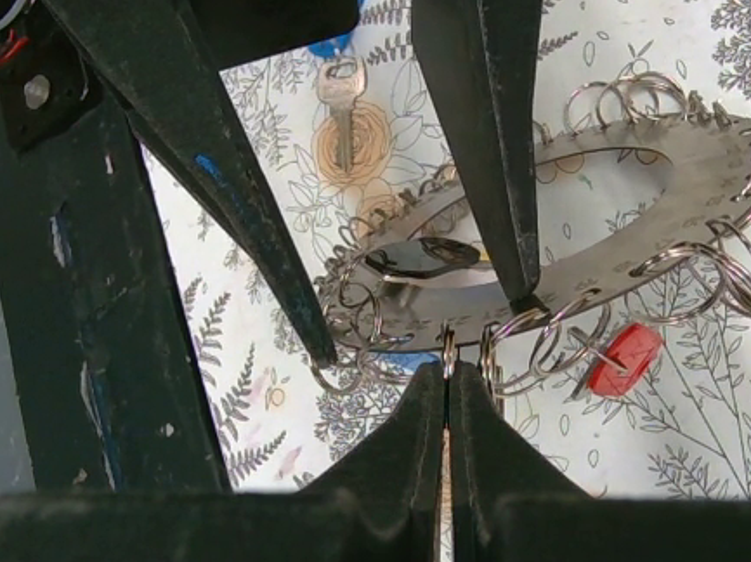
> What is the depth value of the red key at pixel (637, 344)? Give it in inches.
about 8.7 inches
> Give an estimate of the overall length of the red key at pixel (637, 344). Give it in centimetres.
about 2.9 centimetres
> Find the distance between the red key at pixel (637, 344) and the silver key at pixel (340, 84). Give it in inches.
about 7.0 inches
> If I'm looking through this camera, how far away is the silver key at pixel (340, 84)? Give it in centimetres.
about 30.6 centimetres
